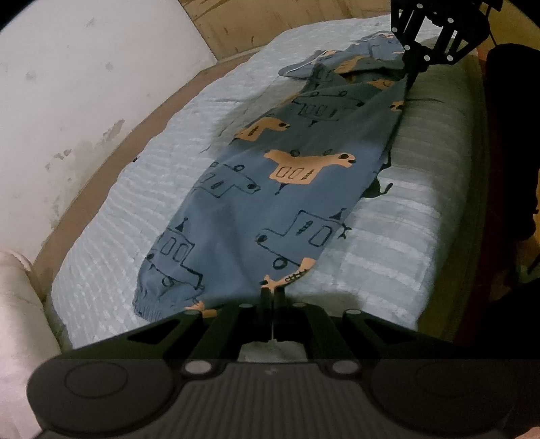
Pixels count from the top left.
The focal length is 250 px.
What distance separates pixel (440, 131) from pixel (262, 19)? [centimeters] 124.1
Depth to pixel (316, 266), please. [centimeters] 15.9
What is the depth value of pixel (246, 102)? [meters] 0.429
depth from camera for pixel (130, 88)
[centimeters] 104.2
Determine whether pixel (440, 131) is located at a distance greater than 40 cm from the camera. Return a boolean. false
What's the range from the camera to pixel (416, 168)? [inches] 6.6
